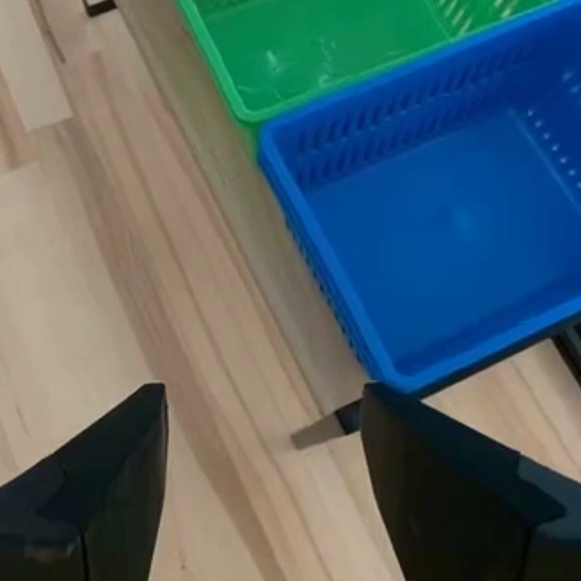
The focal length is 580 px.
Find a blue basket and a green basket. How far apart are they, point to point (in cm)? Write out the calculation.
Blue basket: pixel (503, 185), depth ≈ 27.5 cm
Green basket: pixel (295, 38), depth ≈ 31.3 cm
Gap in the image plane ≈ 12.9 cm
Depth gap = 31.3 - 27.5 = 3.8 cm
Distance = sqrt(gap in the image plane^2 + depth gap^2) = sqrt(12.9^2 + 3.8^2) = 13.4 cm
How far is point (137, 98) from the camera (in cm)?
47.9
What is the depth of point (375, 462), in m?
0.10
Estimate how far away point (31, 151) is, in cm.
46.8
